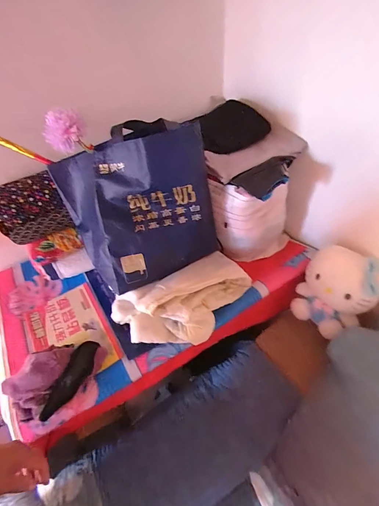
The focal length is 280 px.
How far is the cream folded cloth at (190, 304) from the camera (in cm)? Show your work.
Opposite edges: (130, 333), (250, 278)
Physical size ~ 29.3 cm
Apparent size = sqrt((250 - 130)**2 + (333 - 278)**2) = 132 px
Distance from the camera = focal length * physical size / apparent size = 280 * 29.3 / 132 = 62.2 cm
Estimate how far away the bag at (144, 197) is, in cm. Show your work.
Opposite edges: (113, 127), (181, 269)
Physical size ~ 33.7 cm
Apparent size = sqrt((181 - 113)**2 + (269 - 127)**2) = 157 px
Distance from the camera = focal length * physical size / apparent size = 280 * 33.7 / 157 = 60.1 cm
